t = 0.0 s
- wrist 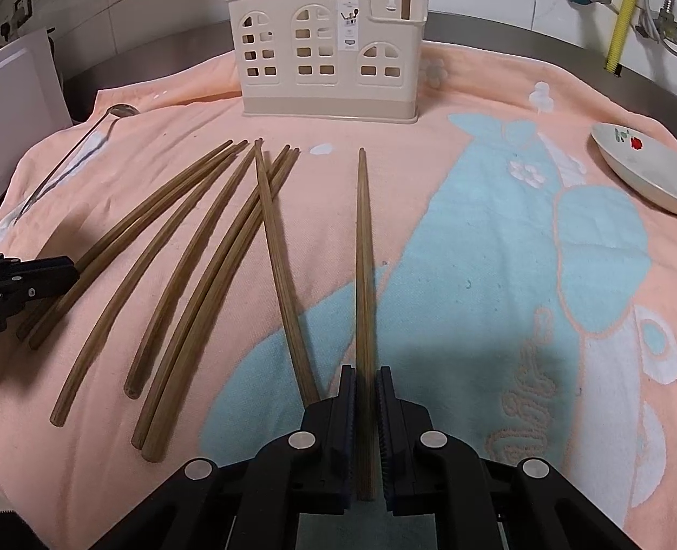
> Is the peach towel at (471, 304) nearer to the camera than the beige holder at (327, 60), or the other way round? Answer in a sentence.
The closer one is the peach towel.
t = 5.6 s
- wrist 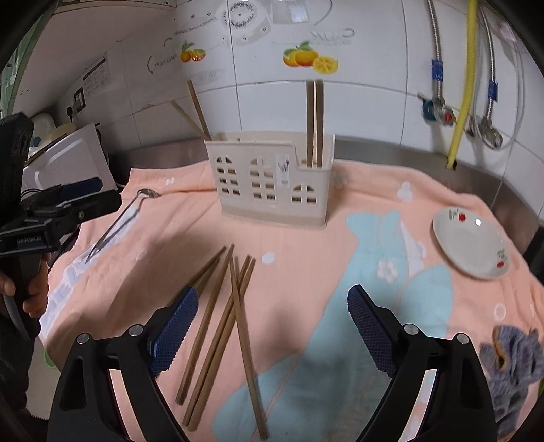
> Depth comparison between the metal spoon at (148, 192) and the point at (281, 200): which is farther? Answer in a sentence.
The metal spoon at (148, 192) is more distant.
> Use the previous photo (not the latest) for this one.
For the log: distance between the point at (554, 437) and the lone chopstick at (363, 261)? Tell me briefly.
Around 12.3 centimetres, point to point.
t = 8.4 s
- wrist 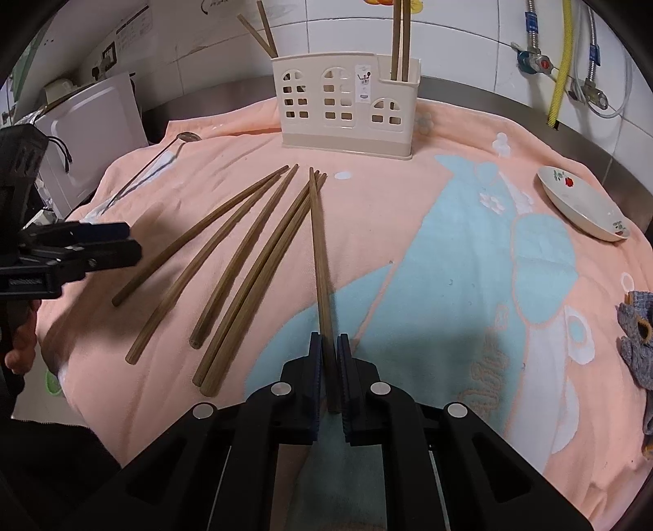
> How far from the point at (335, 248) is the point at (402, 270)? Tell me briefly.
5.1 centimetres or so.
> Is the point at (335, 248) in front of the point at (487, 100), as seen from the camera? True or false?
true
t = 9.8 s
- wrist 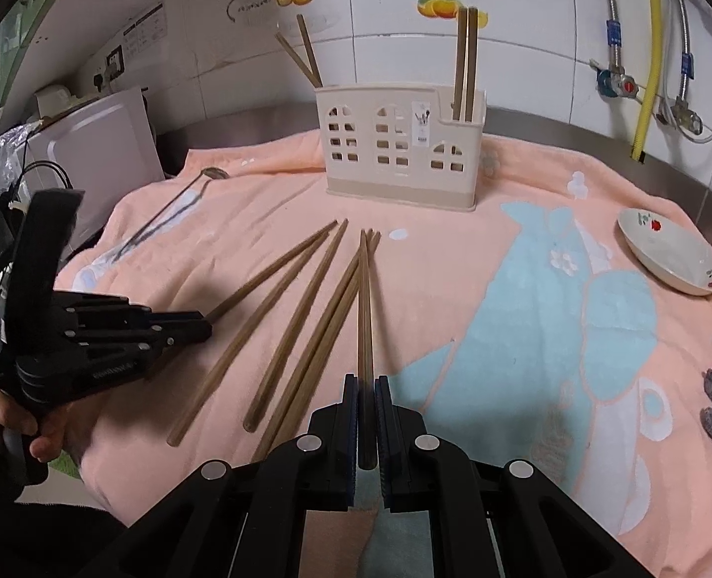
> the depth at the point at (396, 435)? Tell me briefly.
Depth: 8.4 centimetres.
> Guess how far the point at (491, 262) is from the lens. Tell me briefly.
Around 25.8 centimetres.
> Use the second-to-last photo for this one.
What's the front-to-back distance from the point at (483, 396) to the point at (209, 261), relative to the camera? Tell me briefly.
Looks like 7.6 centimetres.
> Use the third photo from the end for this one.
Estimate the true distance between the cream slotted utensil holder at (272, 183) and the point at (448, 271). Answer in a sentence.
The distance is about 31.1 centimetres.
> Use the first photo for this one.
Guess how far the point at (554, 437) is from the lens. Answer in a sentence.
That's 10.1 centimetres.
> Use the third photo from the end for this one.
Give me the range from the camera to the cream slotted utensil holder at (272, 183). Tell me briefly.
30.1 centimetres, roughly.
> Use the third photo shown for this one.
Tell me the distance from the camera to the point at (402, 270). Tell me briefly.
Approximately 16.6 centimetres.
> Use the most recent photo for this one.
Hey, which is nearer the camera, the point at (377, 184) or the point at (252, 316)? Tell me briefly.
The point at (252, 316), it seems.
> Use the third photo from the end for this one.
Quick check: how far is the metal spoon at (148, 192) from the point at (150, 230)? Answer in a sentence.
It comes to 12.0 centimetres.
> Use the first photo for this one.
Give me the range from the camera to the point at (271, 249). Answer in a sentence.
It's roughly 17.7 centimetres from the lens.
